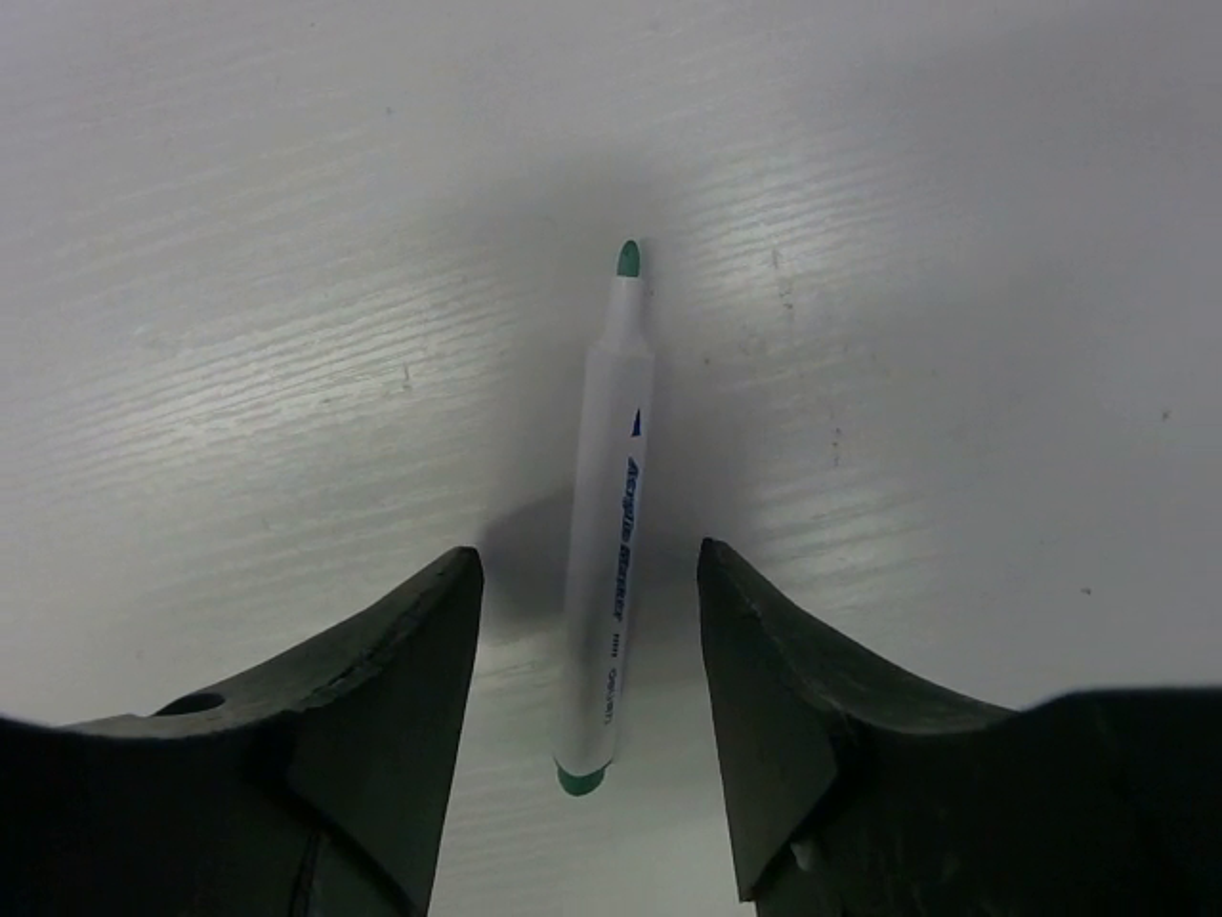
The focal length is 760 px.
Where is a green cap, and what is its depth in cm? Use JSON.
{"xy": [575, 784], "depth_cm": 15.8}
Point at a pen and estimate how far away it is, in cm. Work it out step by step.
Position in the image: (613, 434)
Endpoints: (577, 794), (632, 241)
Apparent size = √((632 - 577)² + (794 - 241)²) = 556 px
Physical size ≈ 11.2 cm
Depth = focal length · physical size / apparent size = 760 · 11.2 / 556 = 15.3 cm
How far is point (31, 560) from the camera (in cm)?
15.4
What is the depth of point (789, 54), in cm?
13.2
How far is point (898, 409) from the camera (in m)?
0.146
